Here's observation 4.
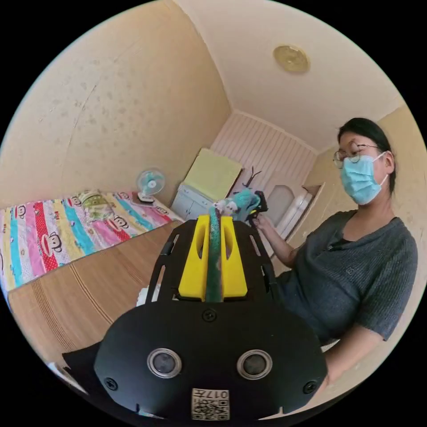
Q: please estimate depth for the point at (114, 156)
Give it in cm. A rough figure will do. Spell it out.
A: one hundred ten centimetres
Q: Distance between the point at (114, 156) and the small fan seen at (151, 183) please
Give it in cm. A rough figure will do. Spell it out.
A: sixty-four centimetres
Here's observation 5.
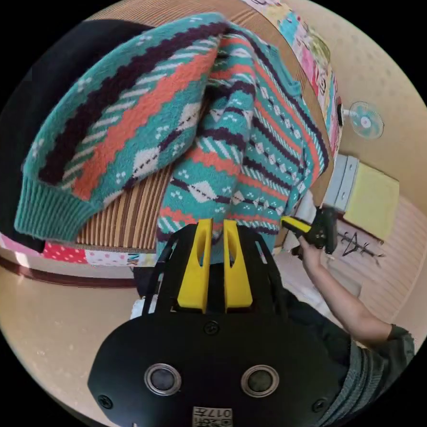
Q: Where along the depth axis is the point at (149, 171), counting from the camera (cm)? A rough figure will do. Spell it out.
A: seventeen centimetres
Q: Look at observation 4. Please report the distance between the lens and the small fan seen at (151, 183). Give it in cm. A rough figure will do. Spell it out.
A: one hundred fifty-eight centimetres
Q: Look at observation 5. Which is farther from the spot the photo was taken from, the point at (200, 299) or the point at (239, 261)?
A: the point at (239, 261)
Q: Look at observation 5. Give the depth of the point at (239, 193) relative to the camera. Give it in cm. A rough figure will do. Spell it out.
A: thirty-five centimetres
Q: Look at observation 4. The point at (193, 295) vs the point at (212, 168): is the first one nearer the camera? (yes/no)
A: yes
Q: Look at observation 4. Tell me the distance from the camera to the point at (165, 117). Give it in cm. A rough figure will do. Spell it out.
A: one hundred thirty-six centimetres
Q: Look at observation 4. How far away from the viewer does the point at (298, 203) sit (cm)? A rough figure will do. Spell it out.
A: two hundred fifty-one centimetres
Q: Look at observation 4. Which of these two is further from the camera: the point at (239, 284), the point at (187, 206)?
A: the point at (187, 206)
